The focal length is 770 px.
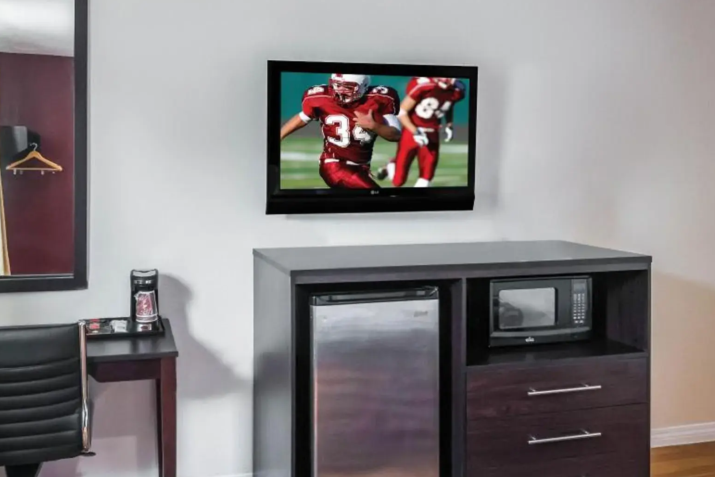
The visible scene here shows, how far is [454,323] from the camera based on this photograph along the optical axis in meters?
2.96

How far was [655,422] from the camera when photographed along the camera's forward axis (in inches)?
164

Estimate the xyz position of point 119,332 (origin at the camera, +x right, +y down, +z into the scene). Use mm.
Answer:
(-912, 355, 2895)

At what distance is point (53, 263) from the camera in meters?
3.01

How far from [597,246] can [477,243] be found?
655 mm

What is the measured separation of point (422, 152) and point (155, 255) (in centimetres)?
126

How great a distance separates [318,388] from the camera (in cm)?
277

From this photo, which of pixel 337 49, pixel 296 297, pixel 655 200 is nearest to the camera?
pixel 296 297

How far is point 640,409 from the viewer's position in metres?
3.25

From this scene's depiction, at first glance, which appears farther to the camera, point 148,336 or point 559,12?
point 559,12

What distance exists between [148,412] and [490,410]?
1.38m

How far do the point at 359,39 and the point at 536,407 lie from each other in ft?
5.59

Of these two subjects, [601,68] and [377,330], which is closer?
[377,330]

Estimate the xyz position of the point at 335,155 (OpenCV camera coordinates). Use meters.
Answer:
(-0.10, -0.36, 3.32)

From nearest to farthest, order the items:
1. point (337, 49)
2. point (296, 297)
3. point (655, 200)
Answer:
1. point (296, 297)
2. point (337, 49)
3. point (655, 200)

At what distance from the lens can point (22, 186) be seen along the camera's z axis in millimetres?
2929

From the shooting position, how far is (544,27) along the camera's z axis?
3741mm

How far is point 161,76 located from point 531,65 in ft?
5.80

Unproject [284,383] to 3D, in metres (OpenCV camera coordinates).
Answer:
(-0.27, 0.52, 2.84)

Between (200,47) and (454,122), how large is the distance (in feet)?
3.89

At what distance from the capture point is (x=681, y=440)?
13.8 ft

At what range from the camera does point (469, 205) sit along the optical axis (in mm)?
3618

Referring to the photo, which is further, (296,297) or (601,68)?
(601,68)
